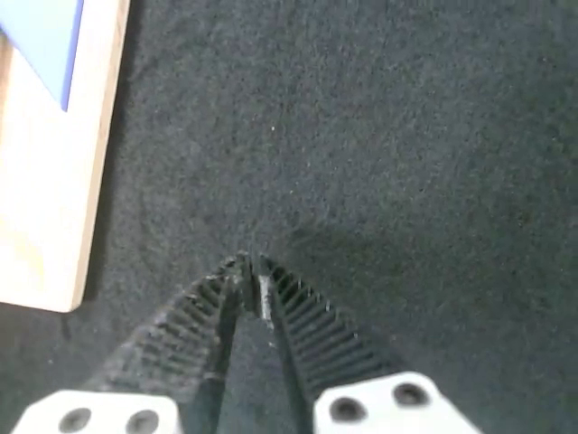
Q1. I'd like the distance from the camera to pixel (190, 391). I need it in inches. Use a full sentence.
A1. Pixel (190, 391) appears at a camera distance of 3.1 inches.

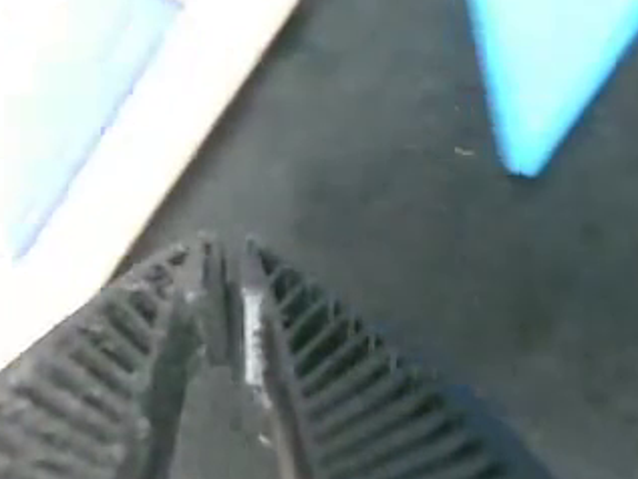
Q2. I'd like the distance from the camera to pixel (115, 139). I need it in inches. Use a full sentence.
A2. Pixel (115, 139) appears at a camera distance of 5.2 inches.

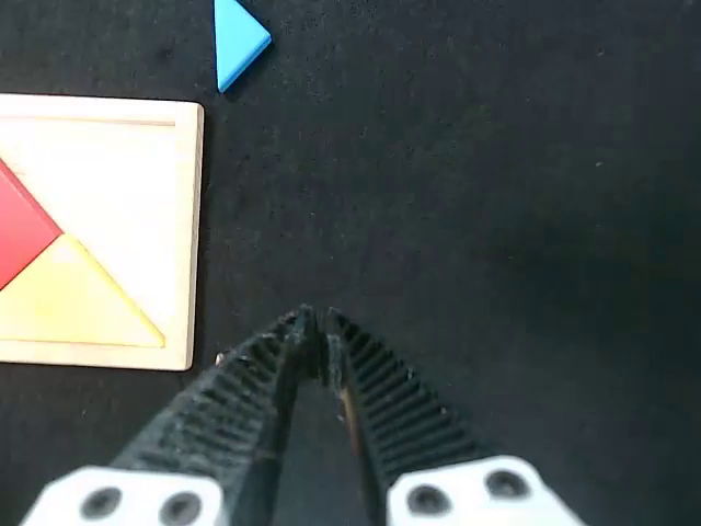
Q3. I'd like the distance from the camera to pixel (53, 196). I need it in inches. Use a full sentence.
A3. Pixel (53, 196) appears at a camera distance of 9.0 inches.

